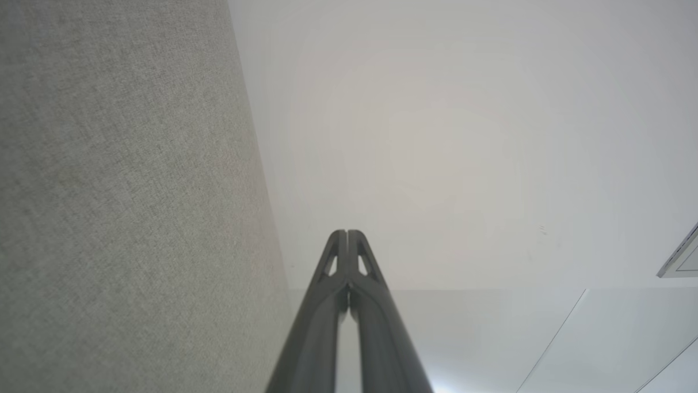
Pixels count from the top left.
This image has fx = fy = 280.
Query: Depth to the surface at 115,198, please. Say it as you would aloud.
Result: Fifteen centimetres
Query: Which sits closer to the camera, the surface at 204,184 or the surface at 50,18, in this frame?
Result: The surface at 50,18
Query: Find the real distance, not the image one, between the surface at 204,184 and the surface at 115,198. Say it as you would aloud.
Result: Nine centimetres
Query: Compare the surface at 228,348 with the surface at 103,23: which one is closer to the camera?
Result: The surface at 103,23
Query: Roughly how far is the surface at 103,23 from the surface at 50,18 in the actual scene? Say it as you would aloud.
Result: Three centimetres
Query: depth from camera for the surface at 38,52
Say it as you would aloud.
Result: Eleven centimetres
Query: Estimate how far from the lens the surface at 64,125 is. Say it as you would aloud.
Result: Twelve centimetres
